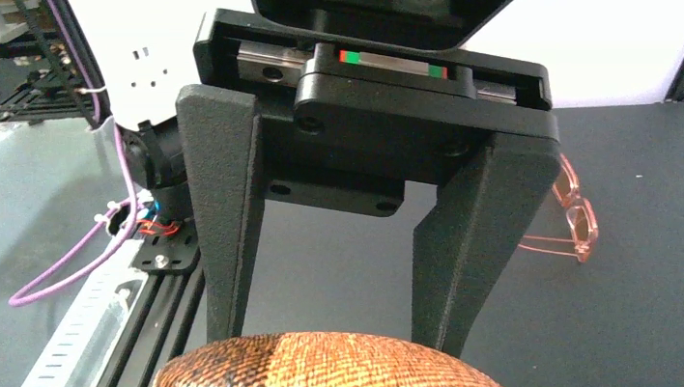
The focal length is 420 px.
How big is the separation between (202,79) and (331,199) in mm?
63

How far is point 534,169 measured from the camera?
0.353 ft

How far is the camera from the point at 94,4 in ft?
1.13

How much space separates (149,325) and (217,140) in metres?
0.36

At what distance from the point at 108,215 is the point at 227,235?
492 mm

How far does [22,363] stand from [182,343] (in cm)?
14.7

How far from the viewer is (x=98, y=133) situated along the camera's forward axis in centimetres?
71.2

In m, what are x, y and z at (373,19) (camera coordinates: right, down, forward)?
(0.007, -0.038, 0.093)

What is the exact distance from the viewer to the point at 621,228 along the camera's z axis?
46.7cm

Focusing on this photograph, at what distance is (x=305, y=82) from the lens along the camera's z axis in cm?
10.6

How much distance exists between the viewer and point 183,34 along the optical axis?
1.327 feet

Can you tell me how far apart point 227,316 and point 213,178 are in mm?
39

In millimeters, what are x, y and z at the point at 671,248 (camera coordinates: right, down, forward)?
(342, 57, 440)

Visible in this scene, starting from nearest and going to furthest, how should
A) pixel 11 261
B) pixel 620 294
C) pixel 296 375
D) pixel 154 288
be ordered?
pixel 296 375 < pixel 620 294 < pixel 154 288 < pixel 11 261

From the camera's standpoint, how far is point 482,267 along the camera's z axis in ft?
0.38

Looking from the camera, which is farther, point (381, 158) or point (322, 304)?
point (322, 304)

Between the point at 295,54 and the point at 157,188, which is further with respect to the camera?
the point at 157,188

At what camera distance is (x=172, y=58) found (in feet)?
1.31

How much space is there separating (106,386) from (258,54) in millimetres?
362

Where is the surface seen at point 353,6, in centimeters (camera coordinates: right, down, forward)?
(0.2, -3.9, 8.9)

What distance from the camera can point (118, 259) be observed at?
466mm

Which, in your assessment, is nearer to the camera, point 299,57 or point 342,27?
point 342,27

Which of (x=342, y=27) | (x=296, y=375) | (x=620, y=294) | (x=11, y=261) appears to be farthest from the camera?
(x=11, y=261)
